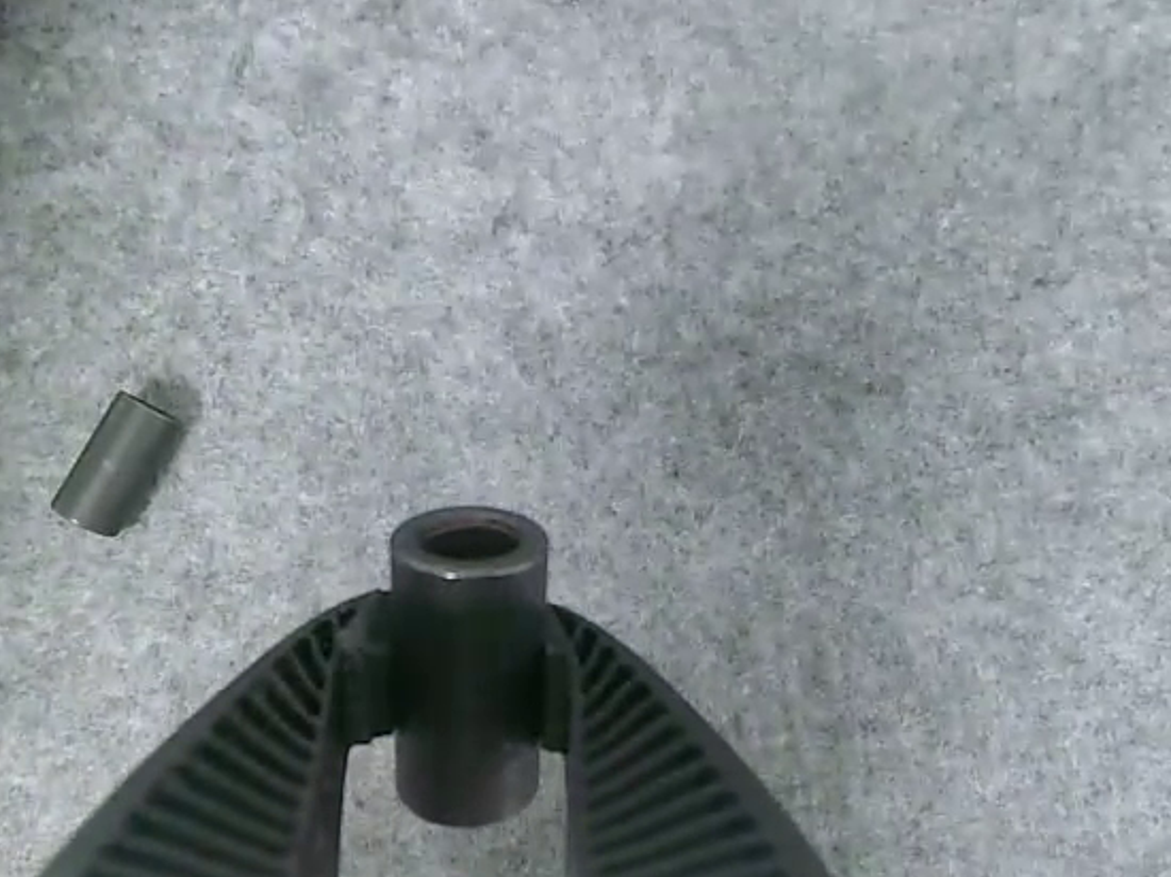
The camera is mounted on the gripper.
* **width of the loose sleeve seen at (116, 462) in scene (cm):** 1.9
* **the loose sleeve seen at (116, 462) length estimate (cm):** 3.5
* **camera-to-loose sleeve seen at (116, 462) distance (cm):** 24.1
